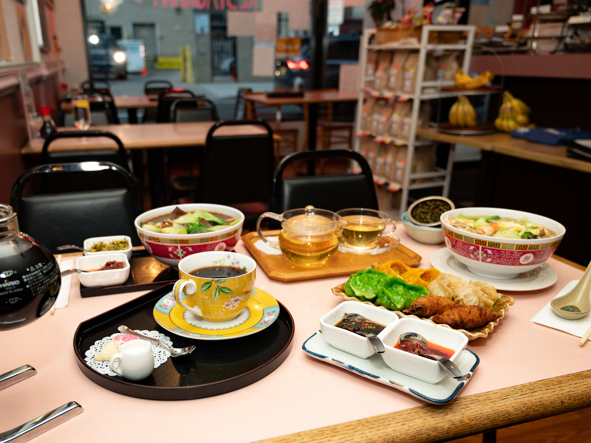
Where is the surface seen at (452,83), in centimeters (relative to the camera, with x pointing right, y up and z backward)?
(112, 99, -318)

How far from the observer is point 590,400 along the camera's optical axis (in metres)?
0.64

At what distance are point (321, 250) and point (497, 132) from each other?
2625 millimetres

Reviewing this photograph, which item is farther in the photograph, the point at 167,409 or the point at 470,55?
the point at 470,55

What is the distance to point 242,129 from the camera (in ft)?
10.8

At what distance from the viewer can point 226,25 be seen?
5.30m

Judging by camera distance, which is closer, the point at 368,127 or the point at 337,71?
the point at 368,127

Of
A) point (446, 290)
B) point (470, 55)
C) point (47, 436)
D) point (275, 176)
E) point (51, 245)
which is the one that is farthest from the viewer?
point (470, 55)

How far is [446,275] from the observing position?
85 cm

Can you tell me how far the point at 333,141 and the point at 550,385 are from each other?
215 inches

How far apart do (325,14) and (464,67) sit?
2992 millimetres

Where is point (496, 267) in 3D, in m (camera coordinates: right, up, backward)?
(0.41, -0.10, -0.91)

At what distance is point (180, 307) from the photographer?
2.55 ft

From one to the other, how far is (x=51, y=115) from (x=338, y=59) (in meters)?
3.47

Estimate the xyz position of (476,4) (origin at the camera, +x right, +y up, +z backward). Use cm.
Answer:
(191, 230, -470)

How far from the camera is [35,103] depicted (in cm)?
333

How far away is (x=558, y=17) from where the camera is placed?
9.91ft

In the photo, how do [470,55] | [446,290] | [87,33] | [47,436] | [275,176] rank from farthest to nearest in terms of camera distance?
[87,33]
[470,55]
[275,176]
[446,290]
[47,436]

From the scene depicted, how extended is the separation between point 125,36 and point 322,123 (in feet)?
8.26

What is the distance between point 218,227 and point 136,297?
0.23m

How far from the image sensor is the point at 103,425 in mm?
545

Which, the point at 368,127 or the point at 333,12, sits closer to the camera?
the point at 368,127

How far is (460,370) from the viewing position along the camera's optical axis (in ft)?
2.08
